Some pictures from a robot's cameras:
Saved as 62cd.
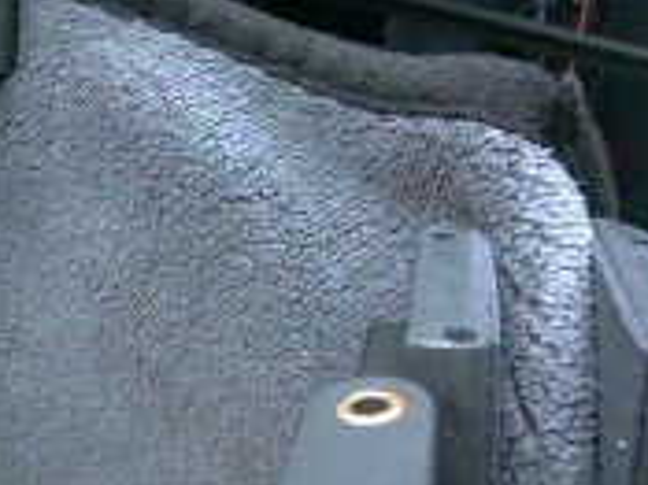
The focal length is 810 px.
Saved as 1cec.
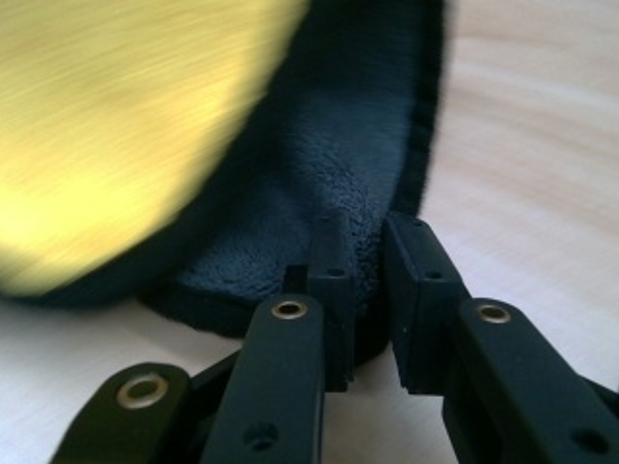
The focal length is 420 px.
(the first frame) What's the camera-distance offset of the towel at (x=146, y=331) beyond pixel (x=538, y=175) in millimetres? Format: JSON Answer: {"result_mm": 28}
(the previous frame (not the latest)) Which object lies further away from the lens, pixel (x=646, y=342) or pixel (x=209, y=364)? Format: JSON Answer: {"result": "pixel (x=209, y=364)"}
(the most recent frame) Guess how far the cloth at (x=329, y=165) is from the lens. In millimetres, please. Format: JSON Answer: {"result_mm": 117}
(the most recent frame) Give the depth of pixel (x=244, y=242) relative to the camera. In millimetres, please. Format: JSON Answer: {"result_mm": 106}
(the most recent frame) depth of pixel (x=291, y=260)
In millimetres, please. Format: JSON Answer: {"result_mm": 101}
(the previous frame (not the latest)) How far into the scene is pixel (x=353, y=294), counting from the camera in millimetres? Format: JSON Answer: {"result_mm": 105}
